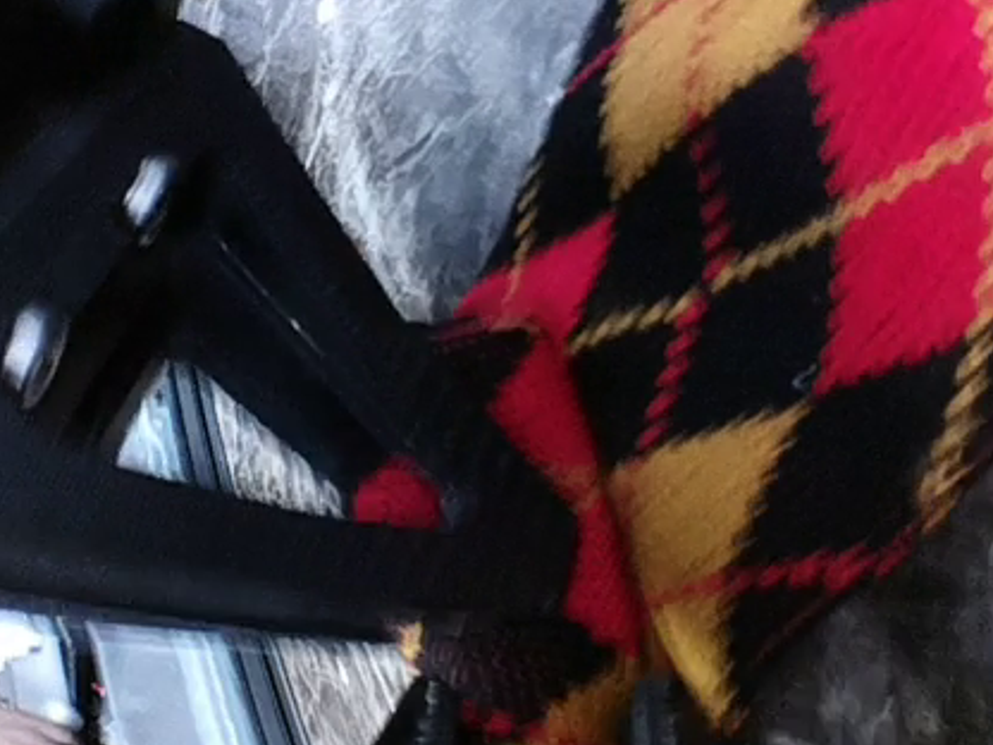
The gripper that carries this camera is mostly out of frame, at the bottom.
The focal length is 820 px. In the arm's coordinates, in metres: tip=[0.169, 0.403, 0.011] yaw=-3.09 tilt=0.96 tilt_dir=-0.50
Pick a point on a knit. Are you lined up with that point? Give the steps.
Knit: pixel (898, 94)
Spot straight below the gripper: (625, 684)
Gap right in the image ≈ 0.041 m
Gap up in the image ≈ 0.071 m
Image right, in the arm's axes = (cos(yaw), sin(yaw)) = (cos(-3.09), sin(-3.09)) = (-0.999, -0.052)
Image up, in the arm's axes = (-sin(yaw), cos(yaw)) = (0.052, -0.999)
Move = gap right × image right + gap up × image up = 0.041 × (-0.999, -0.052) + 0.071 × (0.052, -0.999) = (-0.037, -0.073) m
Target = tip + move = (0.169, 0.403) + (-0.037, -0.073) = (0.132, 0.330) m
Distance to move = √((-0.037)² + (-0.073)²) = 0.082 m
Lined up (within 0.02 m)? 0.082 ≥ 0.02, so no
